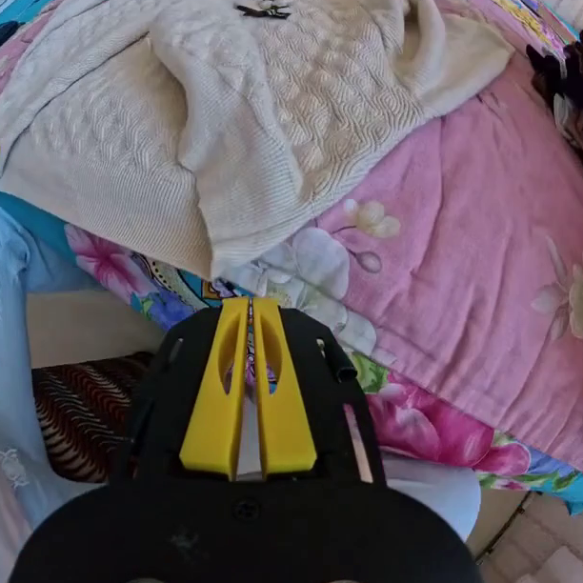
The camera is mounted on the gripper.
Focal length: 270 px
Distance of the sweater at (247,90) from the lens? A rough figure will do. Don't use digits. seven inches
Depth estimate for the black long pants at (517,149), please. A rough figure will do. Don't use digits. not found
